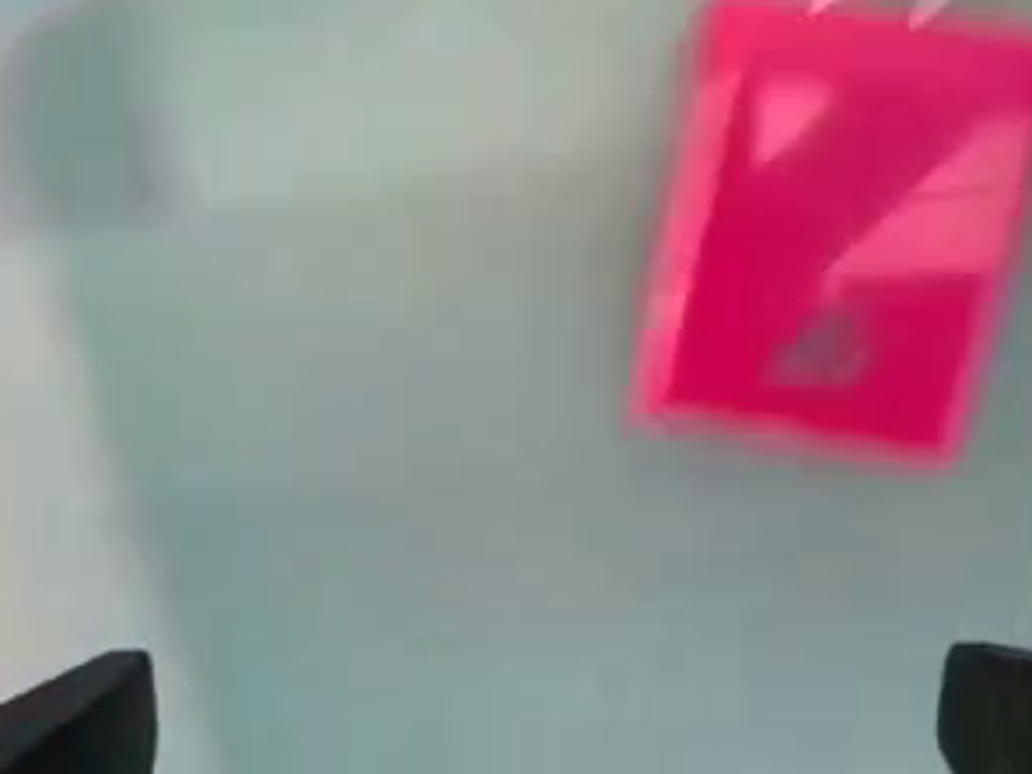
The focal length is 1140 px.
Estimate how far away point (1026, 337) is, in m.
0.170
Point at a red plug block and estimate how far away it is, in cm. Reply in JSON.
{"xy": [848, 215], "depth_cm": 14.4}
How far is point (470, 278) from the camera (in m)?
0.180
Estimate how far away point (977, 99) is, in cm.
13.7
